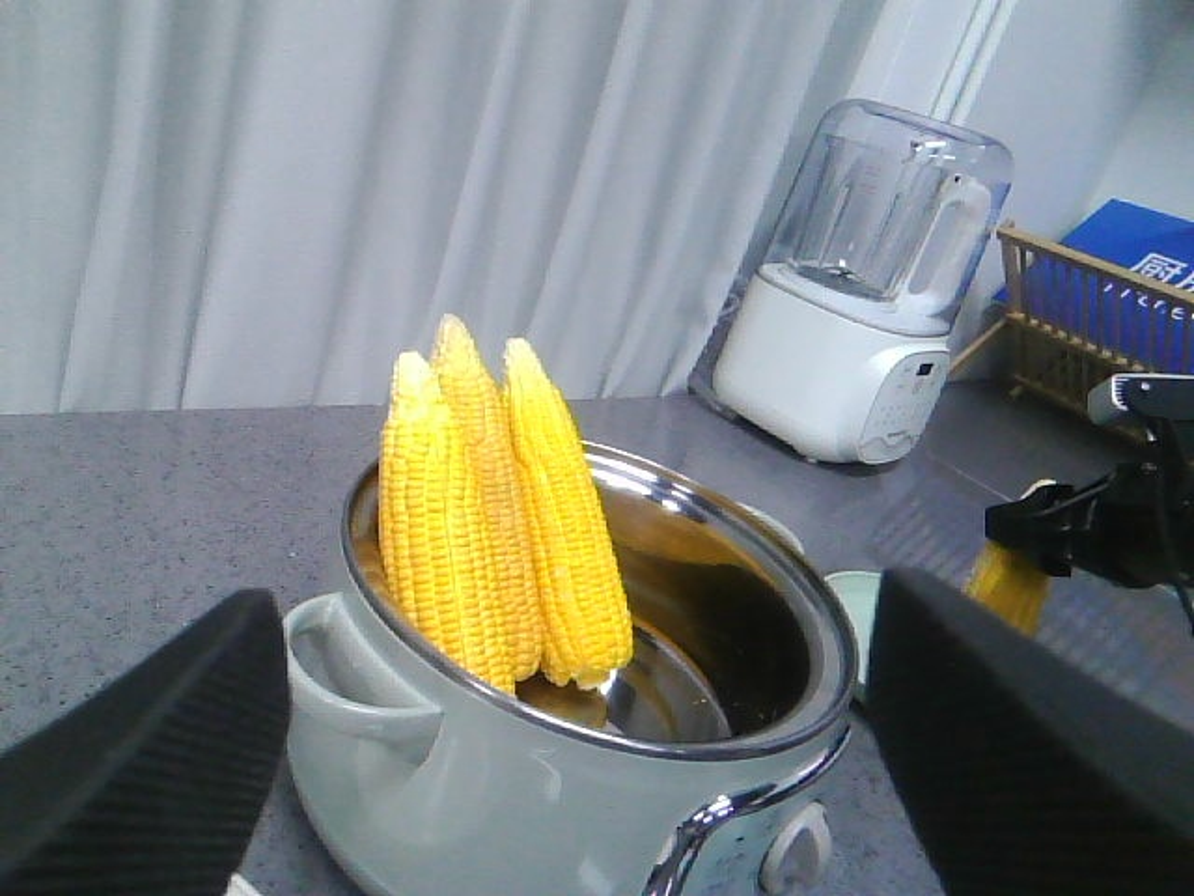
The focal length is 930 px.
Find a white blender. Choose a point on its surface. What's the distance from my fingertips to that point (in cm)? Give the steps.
Where the fingertips would meet: at (575, 641), depth ≈ 12.0 cm
White blender: at (834, 355), depth ≈ 92.6 cm
Forward = object depth - fingertip depth = 92.6 - 12.0 = 80.6 cm
Right of the fingertips ≈ 26.0 cm
Down from the fingertips ≈ -8.4 cm
Straight-line distance = sqrt(forward^2 + right^2 + down^2) = sqrt(80.6^2 + 26.0^2 + (-8.4)^2) = 85.1 cm
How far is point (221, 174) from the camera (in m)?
0.648
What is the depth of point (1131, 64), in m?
1.385
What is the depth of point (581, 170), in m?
0.822
